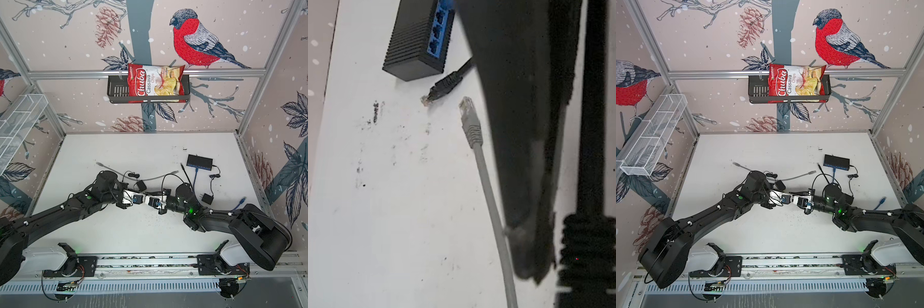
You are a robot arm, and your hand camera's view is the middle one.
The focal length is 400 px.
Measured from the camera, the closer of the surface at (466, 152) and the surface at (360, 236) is the surface at (466, 152).
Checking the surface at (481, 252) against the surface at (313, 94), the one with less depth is the surface at (481, 252).
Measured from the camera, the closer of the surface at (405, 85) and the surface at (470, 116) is the surface at (470, 116).
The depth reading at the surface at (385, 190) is 444 millimeters.
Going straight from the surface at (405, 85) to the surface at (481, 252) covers 222 millimeters.
